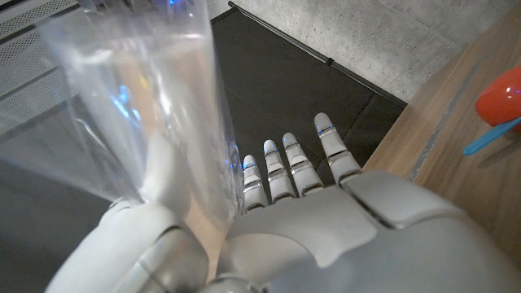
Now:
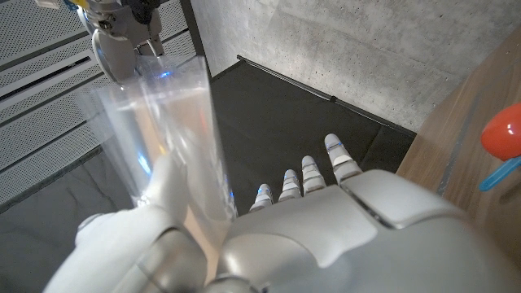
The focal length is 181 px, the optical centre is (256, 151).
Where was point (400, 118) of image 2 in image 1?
[393, 87]
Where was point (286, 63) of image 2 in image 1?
[284, 15]
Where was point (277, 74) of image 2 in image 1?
[272, 28]
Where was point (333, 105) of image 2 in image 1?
[329, 68]
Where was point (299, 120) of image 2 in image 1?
[293, 82]
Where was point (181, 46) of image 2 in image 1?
out of view
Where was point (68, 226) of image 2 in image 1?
[47, 179]
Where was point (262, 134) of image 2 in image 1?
[253, 95]
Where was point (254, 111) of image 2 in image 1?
[245, 69]
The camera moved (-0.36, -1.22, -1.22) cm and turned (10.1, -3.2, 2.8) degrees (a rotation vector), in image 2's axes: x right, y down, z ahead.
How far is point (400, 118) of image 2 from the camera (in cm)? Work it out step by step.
Match in image 1: (393, 87)
Lens distortion: small
With the camera's turn undone = (393, 87) rotated by (-10.1, 3.2, -2.8) degrees = (400, 112)
Shift in y = 112 - 118 = -6 px, too small to triangulate
Depth by eye ~ 74.9 cm
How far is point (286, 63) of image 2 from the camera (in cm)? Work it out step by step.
Match in image 1: (284, 15)
Lens distortion: small, but non-square pixels can throw off triangulation
Depth by eye ~ 101.1 cm
